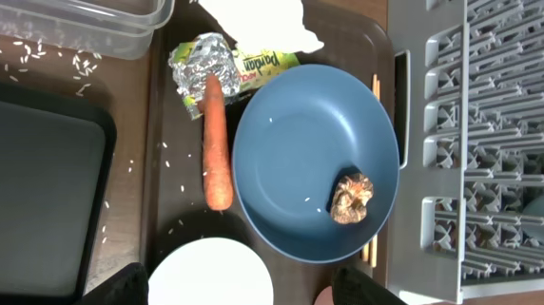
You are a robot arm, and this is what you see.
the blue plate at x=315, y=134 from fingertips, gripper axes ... right by 8.5 cm, down by 4.9 cm, forward by 27.5 cm
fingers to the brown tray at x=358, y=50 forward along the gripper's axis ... 35.0 cm
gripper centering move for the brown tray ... right by 14.6 cm, up by 3.8 cm
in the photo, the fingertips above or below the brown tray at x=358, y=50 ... below
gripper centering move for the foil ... left by 4.2 cm, up by 3.2 cm
